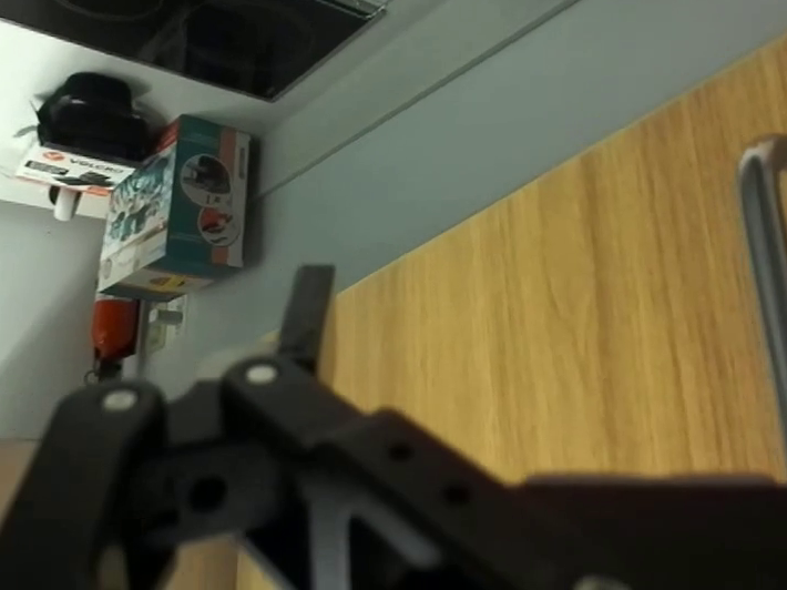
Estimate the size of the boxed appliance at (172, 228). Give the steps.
Actual size ≈ 32.0 cm
Edge pixels: (168, 299), (180, 117)
Size in pixels = √((180 − 168)² + (299 − 117)²) = 182 px
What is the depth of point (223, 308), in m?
1.416
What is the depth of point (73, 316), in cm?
171.0
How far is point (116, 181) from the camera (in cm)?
142.7
